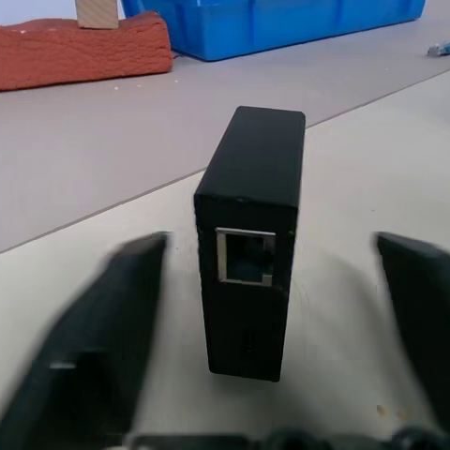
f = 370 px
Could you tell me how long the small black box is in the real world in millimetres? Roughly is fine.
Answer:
around 72 mm
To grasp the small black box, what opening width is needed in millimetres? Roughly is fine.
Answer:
around 19 mm
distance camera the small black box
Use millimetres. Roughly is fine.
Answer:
around 74 mm
